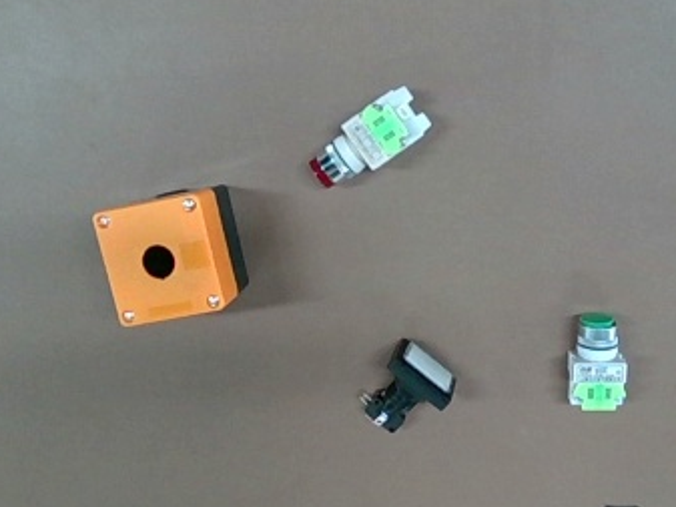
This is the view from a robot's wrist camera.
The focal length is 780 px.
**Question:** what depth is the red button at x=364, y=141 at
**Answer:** 516 mm

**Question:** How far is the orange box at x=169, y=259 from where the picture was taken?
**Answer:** 515 mm

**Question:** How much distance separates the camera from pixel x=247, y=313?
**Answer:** 579 mm

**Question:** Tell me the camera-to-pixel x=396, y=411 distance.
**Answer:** 564 mm

